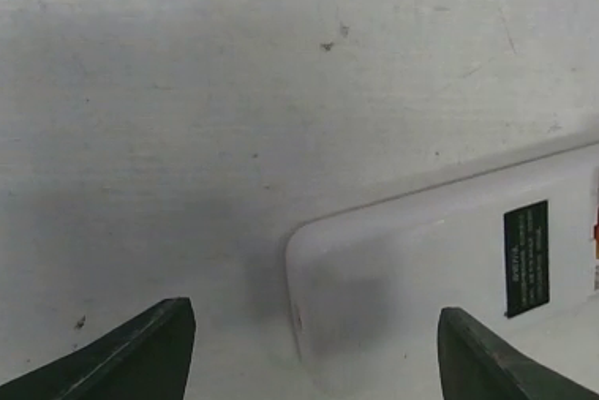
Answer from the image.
Would taping a card over the right half of the image leave the remote control mostly uncovered?
no
For a grab at the centre of this view, which way would the grab be too far relative to the remote control, left or right?
left
